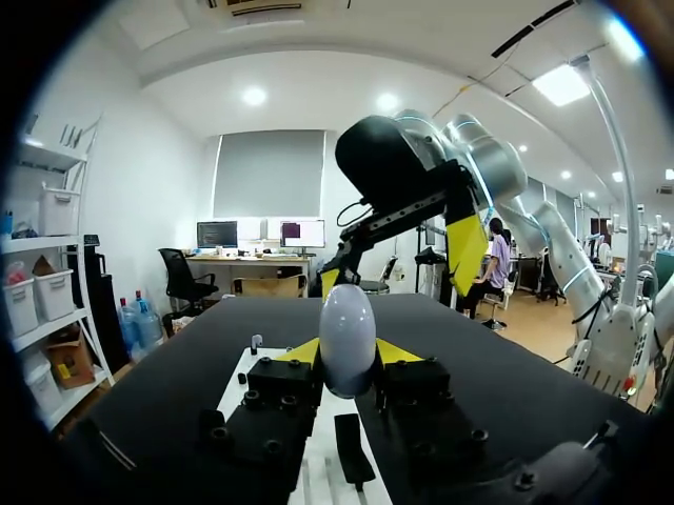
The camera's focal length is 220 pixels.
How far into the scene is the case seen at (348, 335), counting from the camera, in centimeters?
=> 8.1 cm.
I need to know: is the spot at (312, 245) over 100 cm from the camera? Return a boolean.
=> True
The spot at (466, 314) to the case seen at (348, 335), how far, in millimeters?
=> 2651 mm.
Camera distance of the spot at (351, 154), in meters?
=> 0.176 m.
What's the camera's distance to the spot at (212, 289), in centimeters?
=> 193.3 cm.
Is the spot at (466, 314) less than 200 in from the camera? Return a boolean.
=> True
